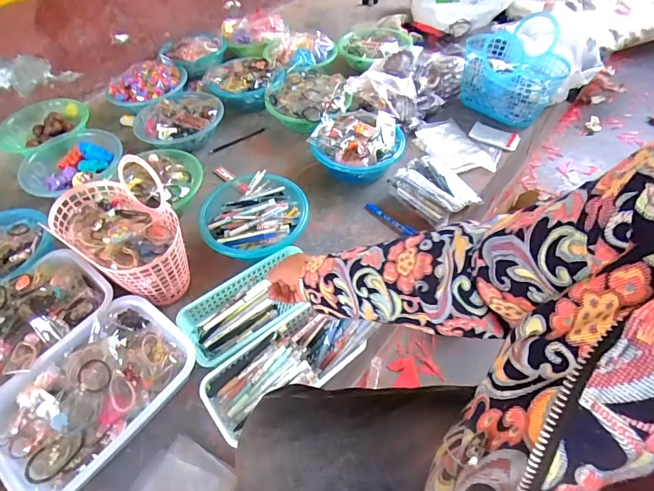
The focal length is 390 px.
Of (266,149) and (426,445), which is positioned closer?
(426,445)

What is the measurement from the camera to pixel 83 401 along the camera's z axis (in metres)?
0.579

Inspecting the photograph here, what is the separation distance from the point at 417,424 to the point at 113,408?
18.18 inches

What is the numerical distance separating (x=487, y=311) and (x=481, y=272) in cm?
4.0

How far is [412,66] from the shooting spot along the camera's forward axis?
1.129m

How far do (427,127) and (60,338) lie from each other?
0.979 meters

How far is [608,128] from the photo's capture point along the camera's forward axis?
1416 mm

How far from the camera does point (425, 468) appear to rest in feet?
1.223

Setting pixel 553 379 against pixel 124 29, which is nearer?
pixel 553 379

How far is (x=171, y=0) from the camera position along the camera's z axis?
4.501 feet

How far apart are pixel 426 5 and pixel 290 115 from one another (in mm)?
862

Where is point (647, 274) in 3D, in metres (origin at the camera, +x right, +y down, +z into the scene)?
(0.147, 0.013, 0.185)

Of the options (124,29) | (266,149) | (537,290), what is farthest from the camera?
(124,29)

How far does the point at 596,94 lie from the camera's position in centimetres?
153.7

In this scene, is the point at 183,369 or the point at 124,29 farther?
the point at 124,29

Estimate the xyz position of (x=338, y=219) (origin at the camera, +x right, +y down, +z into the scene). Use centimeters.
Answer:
(2.5, -5.8, 89.5)

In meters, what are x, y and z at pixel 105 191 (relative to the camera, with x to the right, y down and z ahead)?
(-0.442, -0.107, 0.766)

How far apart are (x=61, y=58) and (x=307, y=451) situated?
1.358 metres

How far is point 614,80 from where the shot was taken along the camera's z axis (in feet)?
5.152

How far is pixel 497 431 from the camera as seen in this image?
0.225 meters

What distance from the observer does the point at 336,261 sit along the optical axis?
0.501 m

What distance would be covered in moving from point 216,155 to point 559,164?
108.7 cm

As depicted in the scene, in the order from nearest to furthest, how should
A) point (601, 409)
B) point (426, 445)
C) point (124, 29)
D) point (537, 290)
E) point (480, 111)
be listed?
point (601, 409), point (537, 290), point (426, 445), point (480, 111), point (124, 29)
